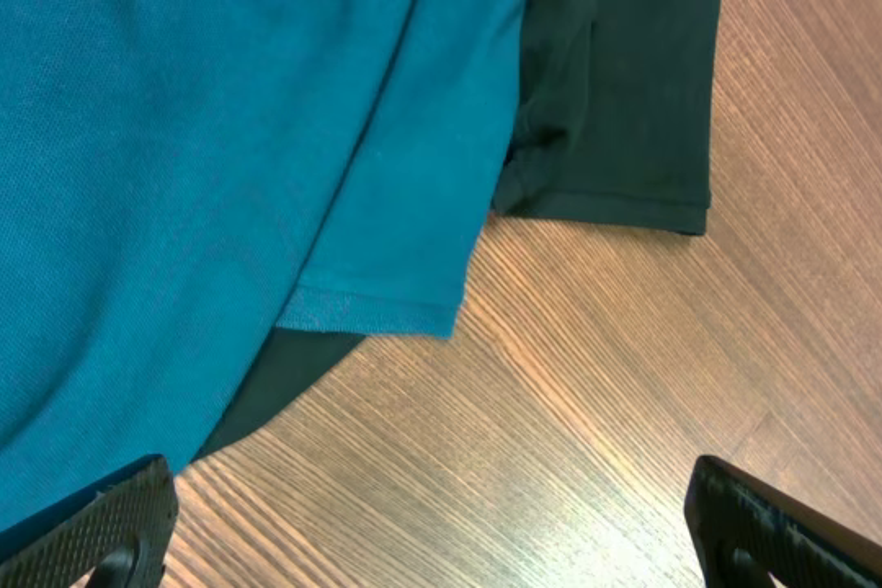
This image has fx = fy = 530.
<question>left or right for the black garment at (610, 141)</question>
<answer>Right.</answer>
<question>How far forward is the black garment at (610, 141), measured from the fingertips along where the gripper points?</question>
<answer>7.9 in.</answer>
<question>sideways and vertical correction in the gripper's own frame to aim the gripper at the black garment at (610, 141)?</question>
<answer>Right 3.4 in, up 1.0 in.</answer>
